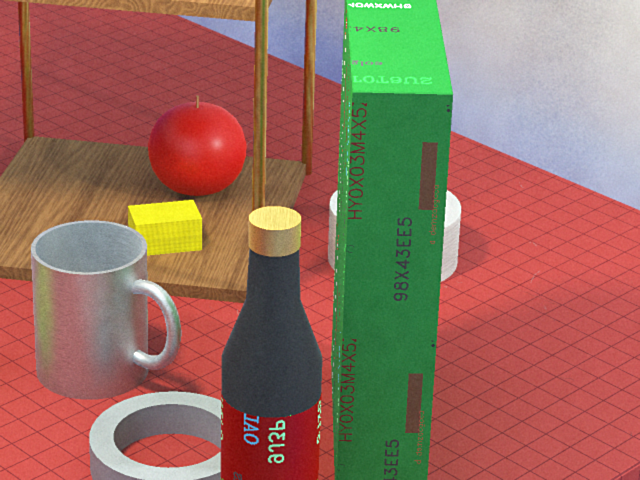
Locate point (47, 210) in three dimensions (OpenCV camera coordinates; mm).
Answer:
(-224, -24, 1592)

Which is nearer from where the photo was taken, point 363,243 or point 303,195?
point 363,243

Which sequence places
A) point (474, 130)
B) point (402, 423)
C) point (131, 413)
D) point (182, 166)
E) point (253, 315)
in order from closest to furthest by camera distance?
1. point (253, 315)
2. point (402, 423)
3. point (131, 413)
4. point (182, 166)
5. point (474, 130)

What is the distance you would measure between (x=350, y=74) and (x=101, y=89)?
0.727m

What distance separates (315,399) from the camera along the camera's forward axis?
3.767 ft

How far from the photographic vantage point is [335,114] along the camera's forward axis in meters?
1.808

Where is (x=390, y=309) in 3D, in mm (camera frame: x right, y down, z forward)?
(43, 42, 1183)

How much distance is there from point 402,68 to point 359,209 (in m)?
0.087

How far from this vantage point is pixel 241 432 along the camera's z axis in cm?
114.6

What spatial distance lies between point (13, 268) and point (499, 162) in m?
0.464

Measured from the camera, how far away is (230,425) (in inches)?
45.33

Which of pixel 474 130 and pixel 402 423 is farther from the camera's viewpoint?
pixel 474 130

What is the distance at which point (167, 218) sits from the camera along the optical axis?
152.4cm

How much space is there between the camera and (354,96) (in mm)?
1117

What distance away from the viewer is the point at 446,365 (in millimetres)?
1415

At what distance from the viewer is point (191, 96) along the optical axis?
1.835 meters

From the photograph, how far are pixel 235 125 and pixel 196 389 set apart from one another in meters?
0.303

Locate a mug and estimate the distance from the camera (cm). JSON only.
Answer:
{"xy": [95, 310], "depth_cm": 132.7}
